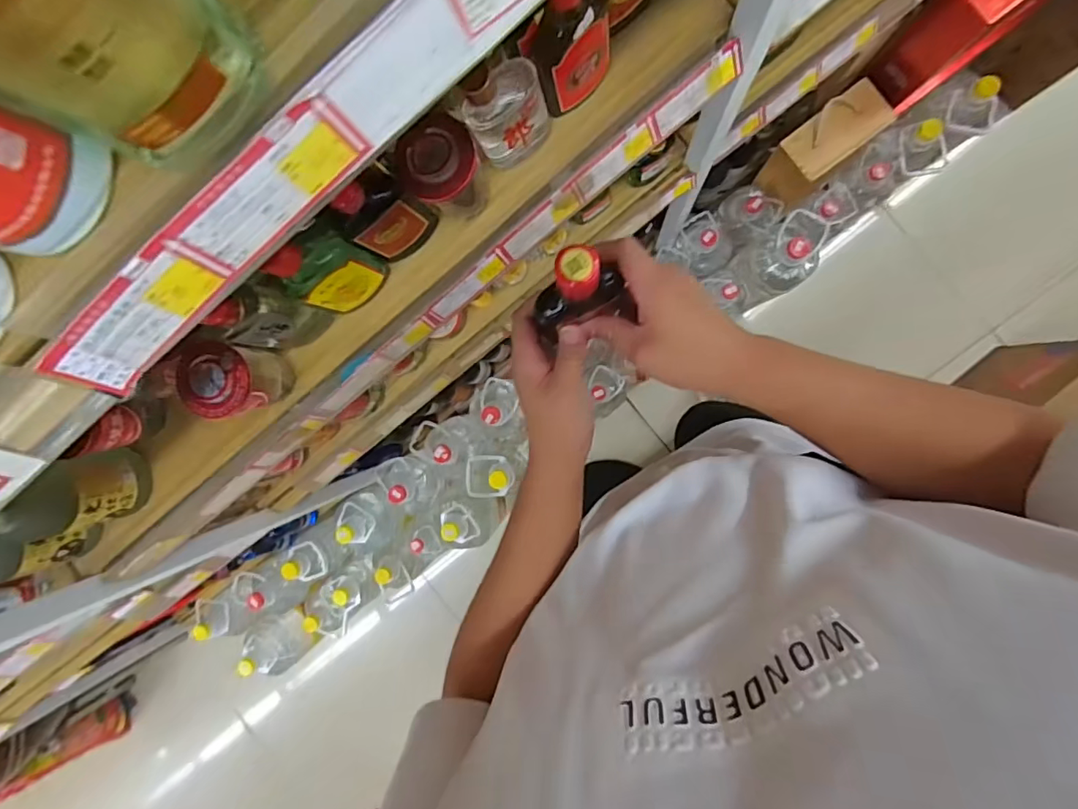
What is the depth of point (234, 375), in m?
0.467
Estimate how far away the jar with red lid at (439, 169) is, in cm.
45.7
